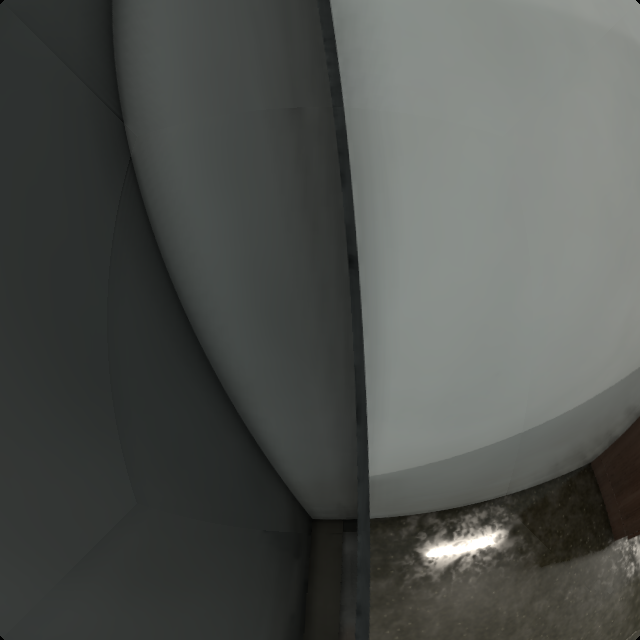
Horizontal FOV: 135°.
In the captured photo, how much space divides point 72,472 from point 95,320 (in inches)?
3.60

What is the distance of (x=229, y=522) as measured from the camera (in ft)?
0.809

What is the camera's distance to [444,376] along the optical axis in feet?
0.867

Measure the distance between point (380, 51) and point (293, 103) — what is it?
65 millimetres

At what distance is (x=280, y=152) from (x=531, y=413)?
469mm

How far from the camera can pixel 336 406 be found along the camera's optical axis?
302 mm

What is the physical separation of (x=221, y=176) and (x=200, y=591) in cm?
36.6

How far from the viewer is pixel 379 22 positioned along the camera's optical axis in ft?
0.289

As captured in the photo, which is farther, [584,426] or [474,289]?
[584,426]

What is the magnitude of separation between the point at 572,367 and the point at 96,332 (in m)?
0.502

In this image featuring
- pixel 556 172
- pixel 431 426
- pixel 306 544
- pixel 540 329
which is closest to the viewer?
pixel 556 172

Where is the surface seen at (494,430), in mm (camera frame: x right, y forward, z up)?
(276, 342, -175)

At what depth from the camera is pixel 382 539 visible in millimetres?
649

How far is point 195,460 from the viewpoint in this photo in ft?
0.702

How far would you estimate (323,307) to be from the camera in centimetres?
21.9

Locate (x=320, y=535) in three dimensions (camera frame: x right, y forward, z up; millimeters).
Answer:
(2, 688, -701)

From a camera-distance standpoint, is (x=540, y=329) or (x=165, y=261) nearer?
(x=165, y=261)

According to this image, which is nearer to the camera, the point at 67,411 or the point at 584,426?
the point at 67,411

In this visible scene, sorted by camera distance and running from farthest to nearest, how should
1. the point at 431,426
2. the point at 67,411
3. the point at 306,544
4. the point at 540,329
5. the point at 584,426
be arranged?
the point at 306,544 > the point at 584,426 > the point at 431,426 > the point at 540,329 > the point at 67,411

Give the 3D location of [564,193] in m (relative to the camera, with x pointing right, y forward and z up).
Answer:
(0.195, 0.136, 0.101)

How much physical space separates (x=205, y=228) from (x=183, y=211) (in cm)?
2.2

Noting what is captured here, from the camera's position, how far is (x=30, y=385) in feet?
0.243

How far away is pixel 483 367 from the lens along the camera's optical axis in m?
0.254
